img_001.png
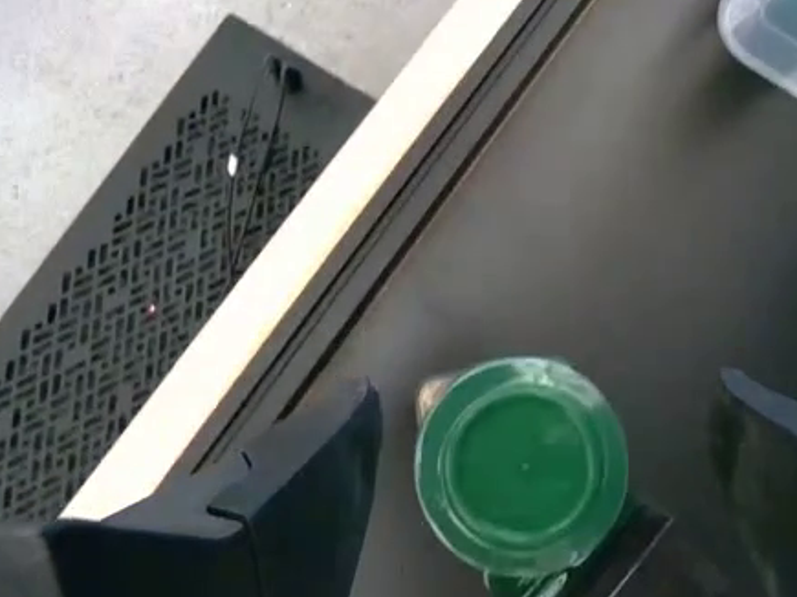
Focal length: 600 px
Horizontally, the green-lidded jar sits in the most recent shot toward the right.
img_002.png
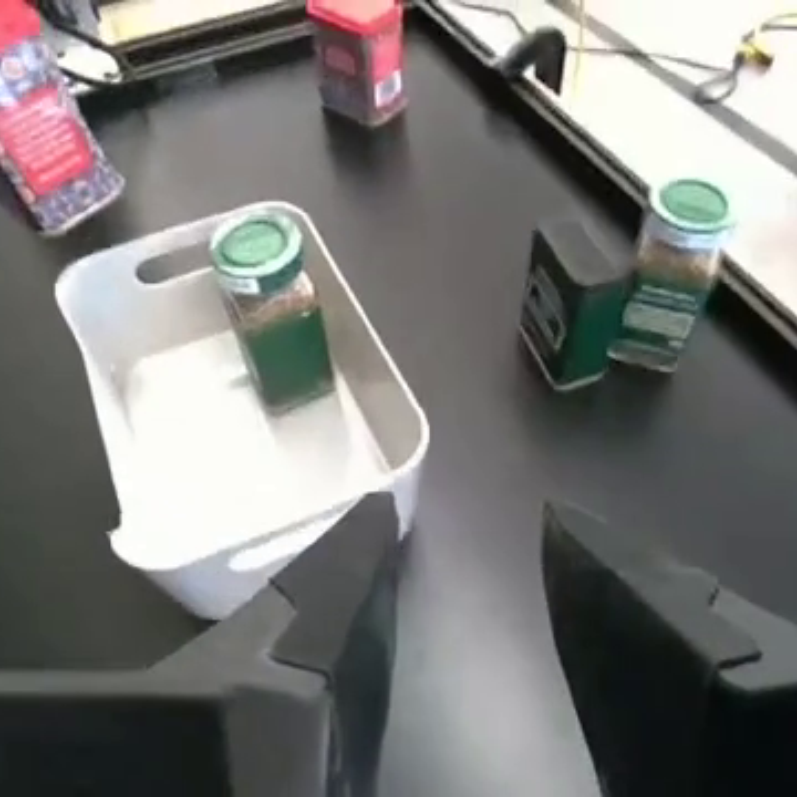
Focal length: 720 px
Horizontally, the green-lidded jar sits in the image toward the left.
